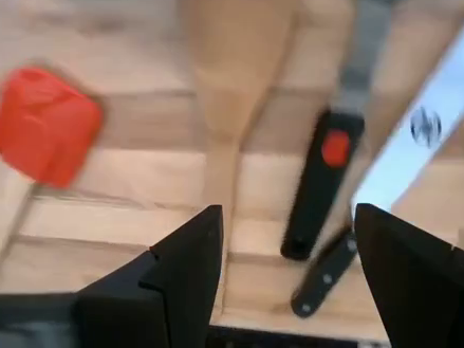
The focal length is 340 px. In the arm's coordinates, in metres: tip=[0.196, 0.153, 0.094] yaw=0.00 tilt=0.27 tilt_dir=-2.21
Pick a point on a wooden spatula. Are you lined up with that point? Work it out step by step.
Wooden spatula: at (234, 62)
Spot straight below the gripper: (311, 87)
Gap right in the picture ~ -0.045 m
Gap up in the picture ~ 0.013 m
Picture right, in the arm's axes = (cos(yaw), sin(yaw)) = (cos(0.00), sin(0.00)) = (1.000, 0.000)
Picture up, in the arm's axes = (-sin(yaw), cos(yaw)) = (0.000, 1.000)
Move = gap right * picture right + gap up * picture up = -0.045 * (1.000, 0.000) + 0.013 * (0.000, 1.000) = (-0.045, 0.013) m
New position = tip + move = (0.196, 0.153) + (-0.045, 0.013) = (0.151, 0.166) m
Distance to move = sqrt((-0.045)**2 + 0.013**2) = 0.047 m
Lined up (within 0.02 m)? 0.047 >= 0.02, so no
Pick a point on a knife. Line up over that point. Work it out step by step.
Knife: at (425, 126)
Spot straight below the gripper: (311, 87)
Gap right in the picture ~ 0.068 m
Gap up in the picture ~ -0.018 m
Picture right, in the arm's axes = (cos(yaw), sin(yaw)) = (cos(0.00), sin(0.00)) = (1.000, 0.000)
Picture up, in the arm's axes = (-sin(yaw), cos(yaw)) = (0.000, 1.000)
Move = gap right * picture right + gap up * picture up = 0.068 * (1.000, 0.000) + (-0.018) * (0.000, 1.000) = (0.068, -0.018) m
New position = tip + move = (0.196, 0.153) + (0.068, -0.018) = (0.264, 0.135) m
Distance to move = sqrt(0.068**2 + (-0.018)**2) = 0.070 m
Lined up before moving (within 0.02 m)? 0.070 >= 0.02, so no
